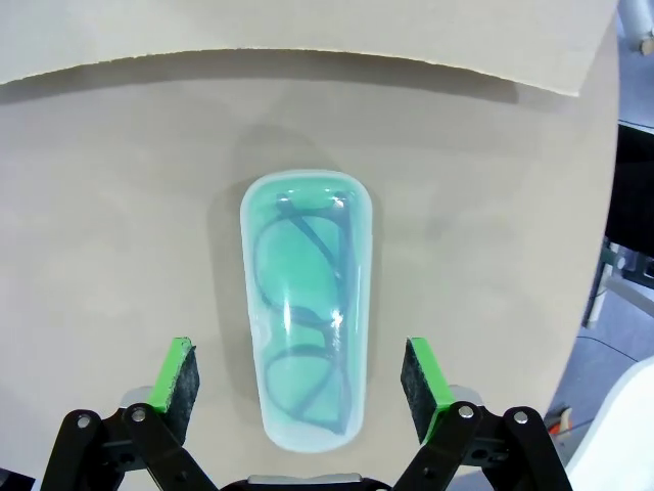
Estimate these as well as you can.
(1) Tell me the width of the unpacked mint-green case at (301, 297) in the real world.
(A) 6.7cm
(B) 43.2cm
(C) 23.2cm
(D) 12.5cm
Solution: A
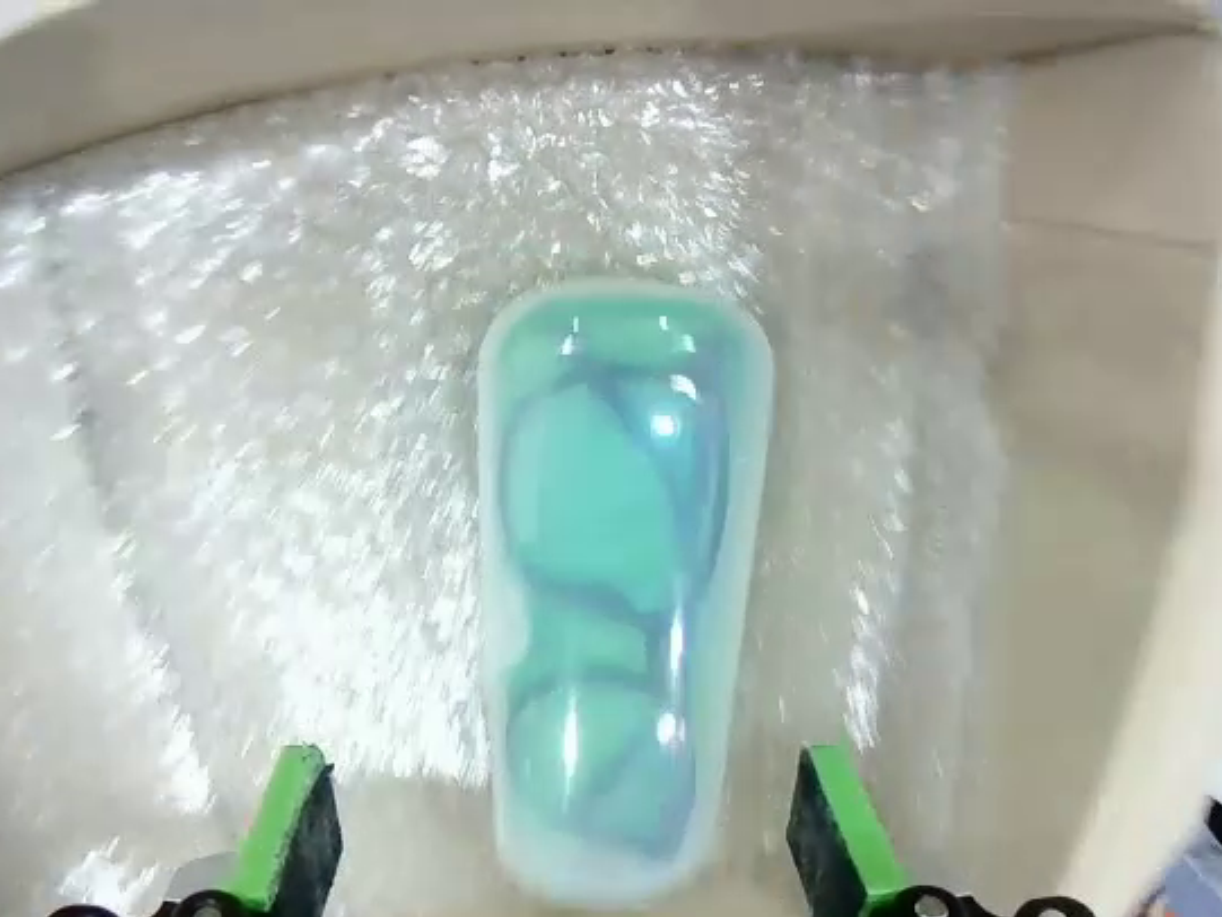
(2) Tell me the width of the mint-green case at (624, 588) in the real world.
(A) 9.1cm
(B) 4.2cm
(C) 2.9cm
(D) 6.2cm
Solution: D
